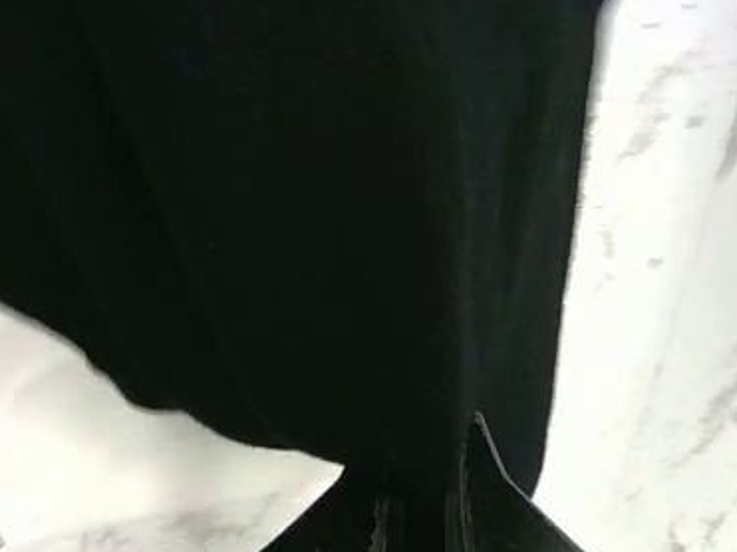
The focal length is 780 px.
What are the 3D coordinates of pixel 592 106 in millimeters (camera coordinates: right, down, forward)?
(111, -84, 381)

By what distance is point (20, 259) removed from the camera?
256mm

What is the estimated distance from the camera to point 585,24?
1.131 feet

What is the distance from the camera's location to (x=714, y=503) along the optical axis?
1.707 ft

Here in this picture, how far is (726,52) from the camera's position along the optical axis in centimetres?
39.4

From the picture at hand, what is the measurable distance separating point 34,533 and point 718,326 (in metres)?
0.383

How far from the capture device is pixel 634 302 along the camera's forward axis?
17.10 inches

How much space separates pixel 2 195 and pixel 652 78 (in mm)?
298

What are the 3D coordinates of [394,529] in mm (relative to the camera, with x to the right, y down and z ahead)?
(3, 30, 91)

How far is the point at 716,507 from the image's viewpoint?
0.522 meters

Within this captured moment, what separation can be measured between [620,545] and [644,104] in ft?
0.972

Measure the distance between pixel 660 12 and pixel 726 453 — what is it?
29.9 centimetres

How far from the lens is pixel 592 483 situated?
0.476 m

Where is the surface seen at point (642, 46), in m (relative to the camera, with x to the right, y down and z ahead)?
(0.135, -0.112, 0.378)

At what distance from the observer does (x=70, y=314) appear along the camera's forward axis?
0.266 metres

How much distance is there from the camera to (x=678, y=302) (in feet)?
1.453
